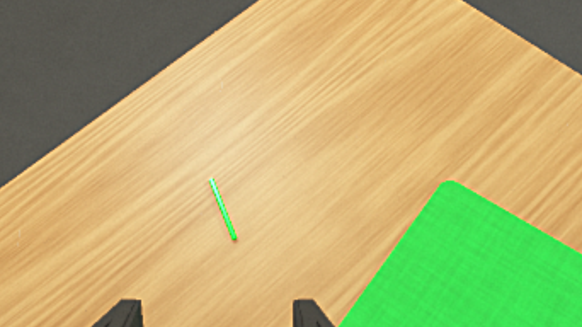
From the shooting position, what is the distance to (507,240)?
0.289 meters

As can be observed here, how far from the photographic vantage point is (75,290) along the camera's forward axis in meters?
0.273

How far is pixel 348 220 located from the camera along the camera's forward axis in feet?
0.975

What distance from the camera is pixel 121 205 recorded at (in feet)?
0.987

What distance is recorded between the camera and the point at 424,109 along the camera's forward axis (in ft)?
1.108
